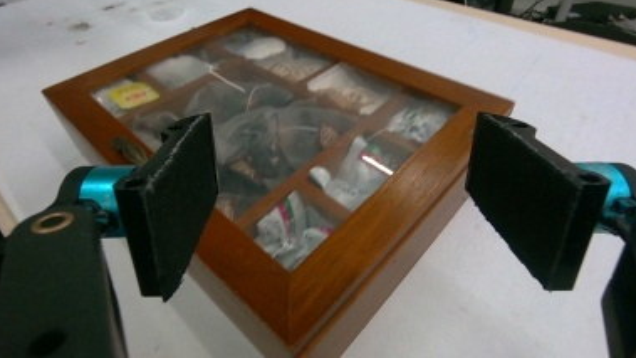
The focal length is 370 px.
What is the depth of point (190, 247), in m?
0.088
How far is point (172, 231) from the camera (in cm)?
7.9
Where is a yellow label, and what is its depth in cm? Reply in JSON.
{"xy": [133, 94], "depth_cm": 26.5}
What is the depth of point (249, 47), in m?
0.311
